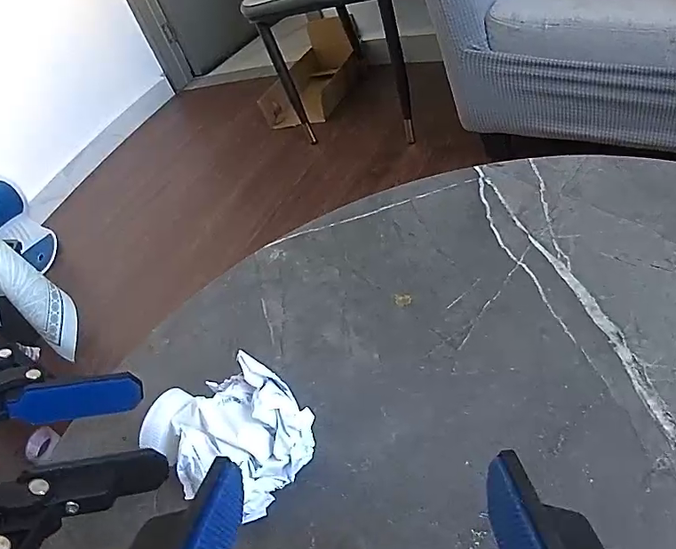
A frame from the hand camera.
[INFO] the surface at 435,199 vs the paper seen at 253,438 closest: the paper seen at 253,438
[INFO] farther one between the surface at 196,385 and the surface at 239,399: the surface at 196,385
[INFO] distance from camera to the surface at 302,209: 125.2 cm
[INFO] range to the surface at 431,497: 16.7 cm
[INFO] the surface at 426,418 vs the surface at 417,89 closest: the surface at 426,418
[INFO] real distance the paper seen at 253,438 to the surface at 431,497: 6.2 cm
[INFO] d(the surface at 435,199, the surface at 239,399): 14.9 cm
